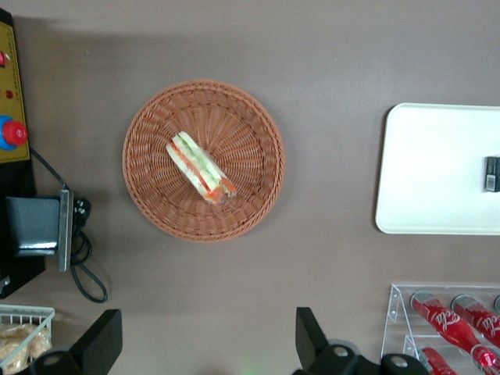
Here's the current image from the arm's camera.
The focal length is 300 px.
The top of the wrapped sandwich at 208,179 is 12.5 centimeters above the table.
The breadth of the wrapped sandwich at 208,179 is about 5.0 centimeters.
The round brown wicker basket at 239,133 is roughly 29.0 centimeters across.
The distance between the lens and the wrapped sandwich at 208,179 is 49.2 centimeters.
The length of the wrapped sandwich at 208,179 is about 15.0 centimeters.
